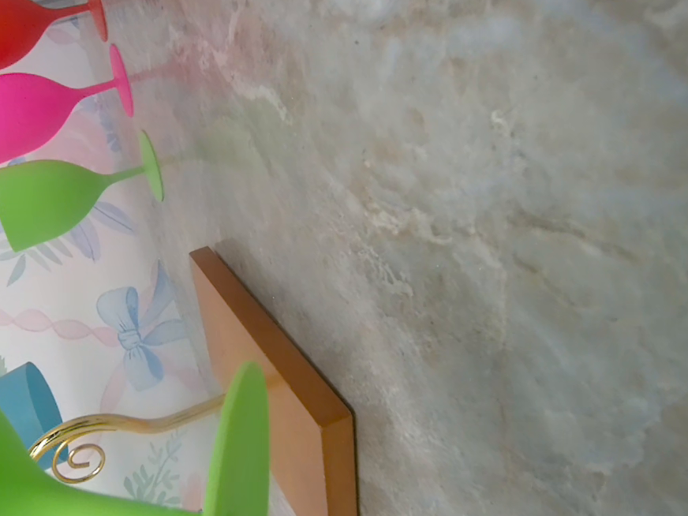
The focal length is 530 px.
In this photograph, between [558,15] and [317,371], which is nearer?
[558,15]

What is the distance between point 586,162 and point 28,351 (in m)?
0.711

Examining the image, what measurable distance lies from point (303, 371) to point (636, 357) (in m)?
0.185

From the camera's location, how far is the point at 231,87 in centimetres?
28.9

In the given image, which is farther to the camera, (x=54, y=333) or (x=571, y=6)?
(x=54, y=333)

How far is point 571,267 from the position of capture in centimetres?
14.2

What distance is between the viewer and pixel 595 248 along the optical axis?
0.136 meters

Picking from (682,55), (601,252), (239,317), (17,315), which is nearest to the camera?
(682,55)

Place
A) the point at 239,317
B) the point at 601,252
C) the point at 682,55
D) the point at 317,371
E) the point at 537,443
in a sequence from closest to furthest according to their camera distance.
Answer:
the point at 682,55
the point at 601,252
the point at 537,443
the point at 317,371
the point at 239,317

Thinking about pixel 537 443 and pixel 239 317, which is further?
pixel 239 317

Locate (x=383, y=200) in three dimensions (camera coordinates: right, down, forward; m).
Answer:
(0.011, -0.018, 0.199)

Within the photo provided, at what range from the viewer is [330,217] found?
237 mm

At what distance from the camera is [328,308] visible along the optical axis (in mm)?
264

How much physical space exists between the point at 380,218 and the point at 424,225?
2.3cm

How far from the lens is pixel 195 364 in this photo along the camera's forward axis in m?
0.715

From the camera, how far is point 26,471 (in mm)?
95

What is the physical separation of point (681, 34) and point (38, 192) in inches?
19.86

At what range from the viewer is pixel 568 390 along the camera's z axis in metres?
0.154

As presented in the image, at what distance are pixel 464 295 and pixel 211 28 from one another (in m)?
0.202

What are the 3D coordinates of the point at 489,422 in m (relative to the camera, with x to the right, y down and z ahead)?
(0.043, 0.050, 0.186)

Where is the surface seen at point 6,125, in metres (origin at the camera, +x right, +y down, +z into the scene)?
(-0.343, -0.129, 0.480)

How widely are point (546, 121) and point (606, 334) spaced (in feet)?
0.154

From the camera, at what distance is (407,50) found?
16.6 cm
